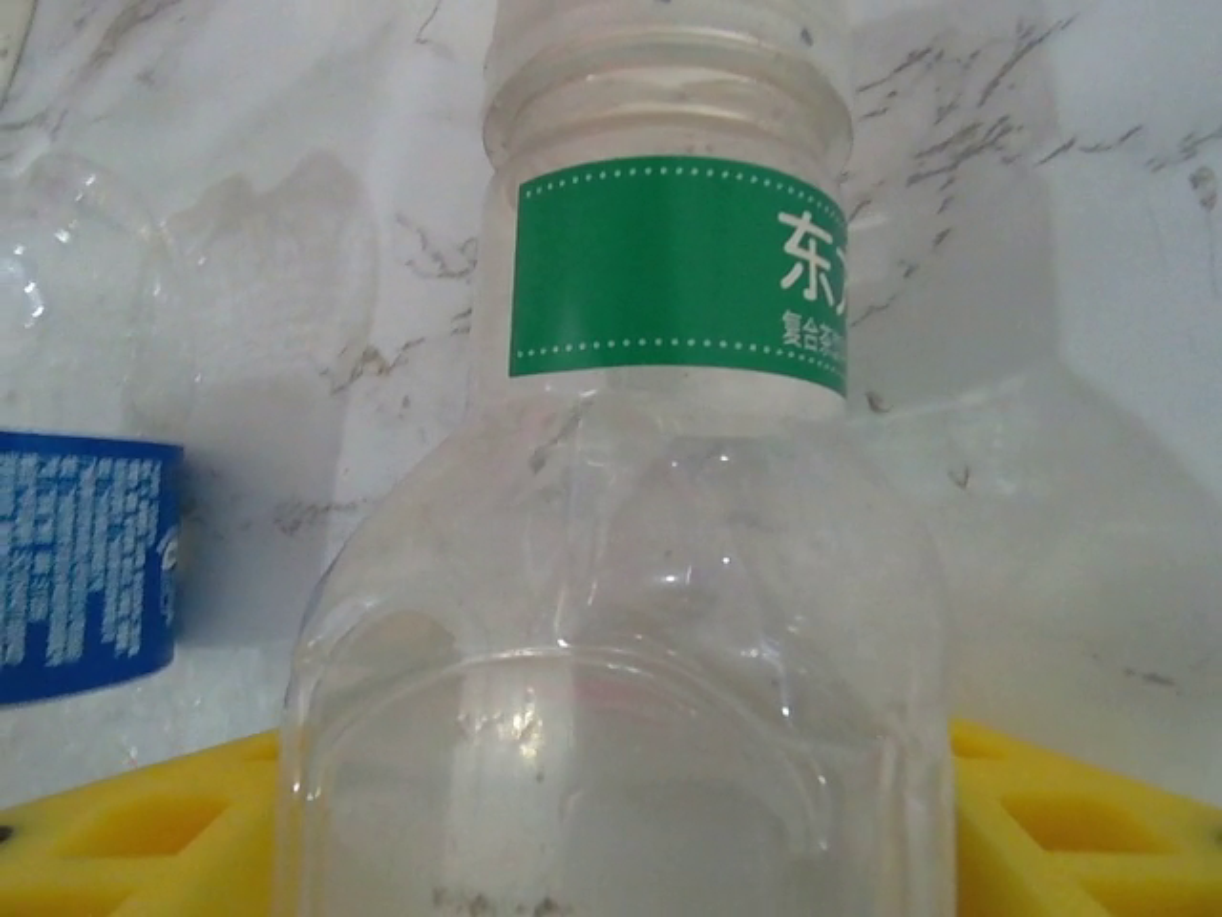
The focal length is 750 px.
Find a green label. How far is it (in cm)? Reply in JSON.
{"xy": [655, 258], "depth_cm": 8.0}
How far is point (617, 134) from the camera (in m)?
0.08
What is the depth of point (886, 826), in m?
0.07
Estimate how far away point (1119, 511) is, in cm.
9.0
